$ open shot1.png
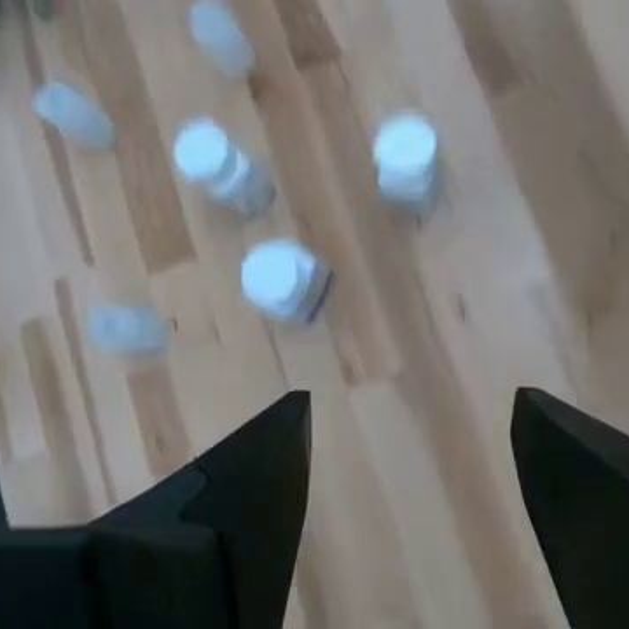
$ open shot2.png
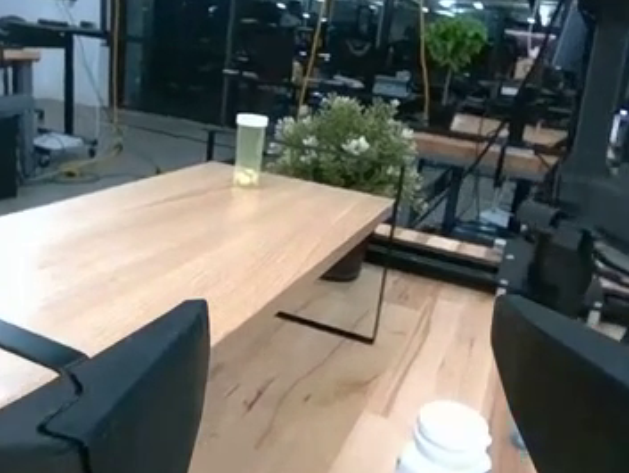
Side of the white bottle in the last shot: right.
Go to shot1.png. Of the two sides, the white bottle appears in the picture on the left.
